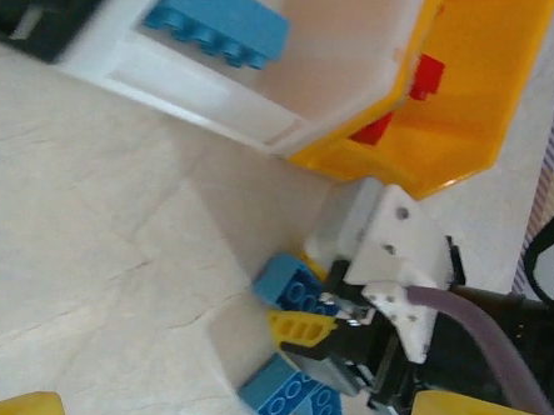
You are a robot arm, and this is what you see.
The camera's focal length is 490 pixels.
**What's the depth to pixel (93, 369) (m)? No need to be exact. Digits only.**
0.25

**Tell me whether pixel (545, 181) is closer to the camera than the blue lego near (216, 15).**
no

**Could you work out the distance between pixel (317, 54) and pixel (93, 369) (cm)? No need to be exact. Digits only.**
19

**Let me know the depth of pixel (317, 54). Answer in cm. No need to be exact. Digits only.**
23

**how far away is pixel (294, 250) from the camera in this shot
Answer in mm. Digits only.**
327

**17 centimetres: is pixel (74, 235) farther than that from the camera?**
yes

